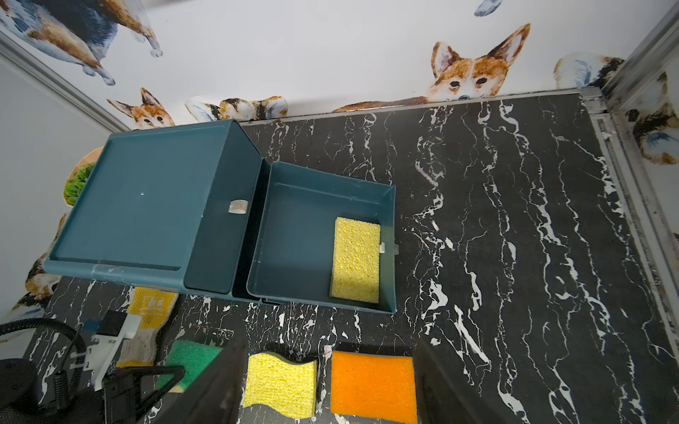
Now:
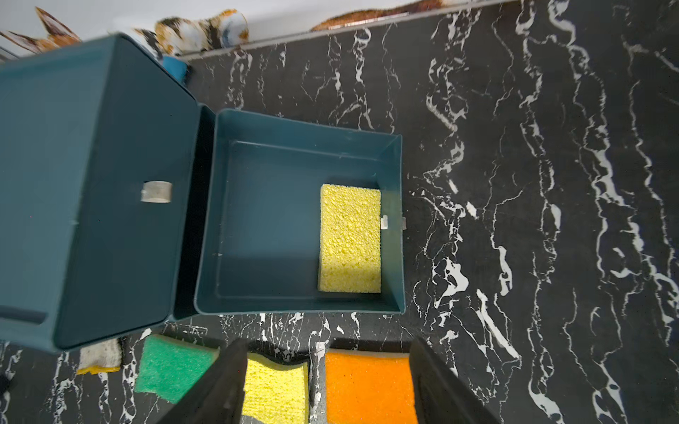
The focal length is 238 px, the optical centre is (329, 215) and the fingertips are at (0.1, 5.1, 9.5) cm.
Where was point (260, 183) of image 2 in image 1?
[292, 213]
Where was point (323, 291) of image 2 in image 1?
[333, 296]
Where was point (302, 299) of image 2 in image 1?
[317, 302]
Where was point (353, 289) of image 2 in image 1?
[357, 297]
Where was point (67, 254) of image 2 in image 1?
[195, 233]
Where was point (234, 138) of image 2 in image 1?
[277, 181]
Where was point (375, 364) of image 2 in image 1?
[372, 361]
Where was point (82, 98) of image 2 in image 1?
[208, 151]
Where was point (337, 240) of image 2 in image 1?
[346, 259]
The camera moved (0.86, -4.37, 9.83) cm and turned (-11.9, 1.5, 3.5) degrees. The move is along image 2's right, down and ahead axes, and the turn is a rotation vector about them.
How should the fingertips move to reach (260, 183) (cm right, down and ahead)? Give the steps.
Same point in image 1: (292, 213)
Lens distortion: small
Corrected for the turn = (292, 213) rotated by (11.9, -1.5, -3.5) degrees = (283, 165)
Shift in x = 283 - 260 = 23 px
Pixels from centre = 283 - 329 = -46 px
Depth = (focal length · move right - pixels from centre · move ahead) / shift = (238 · 0.86 - (-46) · 9.83) / 23 = (204.68 - (-452.18)) / 23 = 656.86 / 23 = 28.6 cm
Right of the camera ≈ -8.3 cm
Down from the camera ≈ -3.5 cm
From the fingertips = (right, down, depth) - fingertips = (-8.3, -3.5, 28.6) - (0.1, 5.1, 9.5) = (-8.4, -8.6, 19.1) cm
Between the fingers? no
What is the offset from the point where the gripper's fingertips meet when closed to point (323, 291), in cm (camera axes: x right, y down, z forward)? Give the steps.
Same point in image 1: (333, 296)
Lens distortion: small
Corrected for the turn = (333, 296) rotated by (11.9, -1.5, -3.5) degrees = (330, 244)
Shift in y = 244 - 291 = -47 px
Pixels from centre = 244 - 215 = 29 px
Depth = (focal length · move down - pixels from centre · move ahead) / shift = (238 · (-4.37) - 29 · 9.83) / (-47) = (-1040.06 - 285.07) / (-47) = -1325.13 / (-47) = 28.2 cm
Right of the camera ≈ -0.8 cm
Down from the camera ≈ 8.4 cm
From the fingertips = (right, down, depth) - fingertips = (-0.8, 8.4, 28.2) - (0.1, 5.1, 9.5) = (-0.9, 3.3, 18.7) cm
Between the fingers? no
